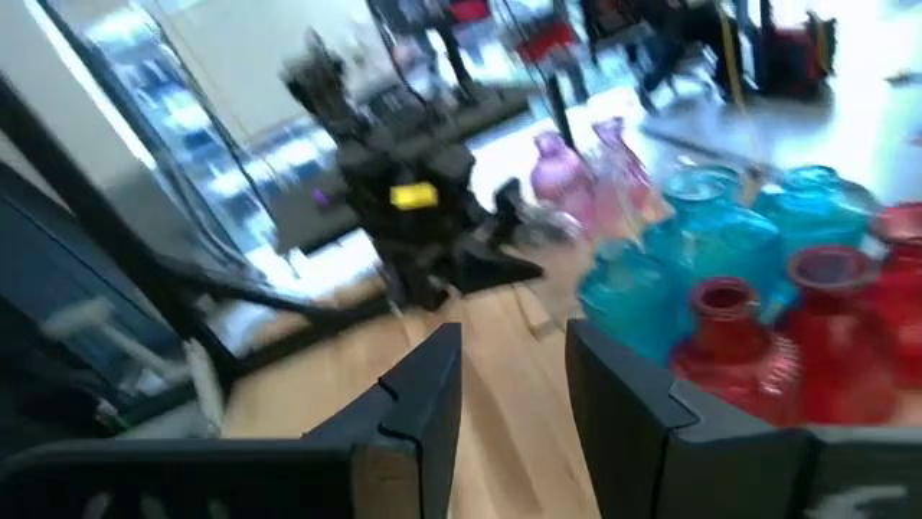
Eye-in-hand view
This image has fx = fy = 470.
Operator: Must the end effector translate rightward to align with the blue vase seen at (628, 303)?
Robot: Yes.
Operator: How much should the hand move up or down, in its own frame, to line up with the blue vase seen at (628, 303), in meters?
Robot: 0.074 m down.
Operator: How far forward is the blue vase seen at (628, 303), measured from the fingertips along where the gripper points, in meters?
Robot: 0.173 m.
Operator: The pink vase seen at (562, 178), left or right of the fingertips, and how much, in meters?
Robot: 0.083 m to the right.
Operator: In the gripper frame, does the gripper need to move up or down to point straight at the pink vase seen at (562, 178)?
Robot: Down.
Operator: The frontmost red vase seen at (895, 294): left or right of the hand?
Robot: Right.
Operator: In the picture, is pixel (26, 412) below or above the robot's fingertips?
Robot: Below.
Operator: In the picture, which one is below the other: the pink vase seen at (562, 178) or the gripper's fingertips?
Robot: The gripper's fingertips.
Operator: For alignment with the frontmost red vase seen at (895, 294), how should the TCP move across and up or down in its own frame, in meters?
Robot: 0.215 m to the right and 0.048 m down.
